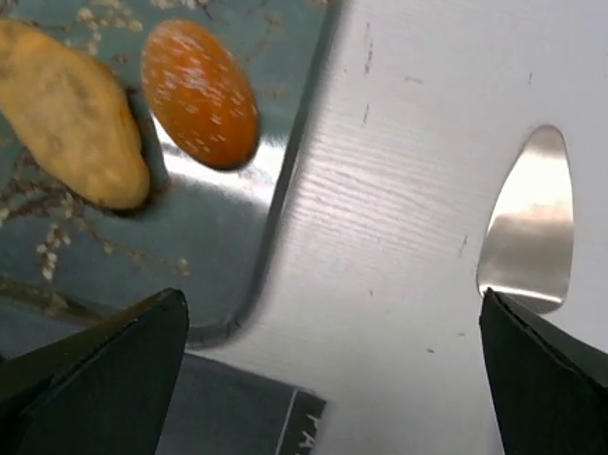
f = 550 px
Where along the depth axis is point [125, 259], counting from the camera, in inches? It's roughly 13.6 in from the lens.
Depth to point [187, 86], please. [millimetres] Point [187, 86] sits about 303 mm away.
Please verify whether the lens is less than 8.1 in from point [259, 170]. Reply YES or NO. NO
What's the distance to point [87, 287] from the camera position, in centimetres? 34.5 cm from the camera.
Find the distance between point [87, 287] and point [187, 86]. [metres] 0.138 m
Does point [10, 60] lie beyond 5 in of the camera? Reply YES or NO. YES
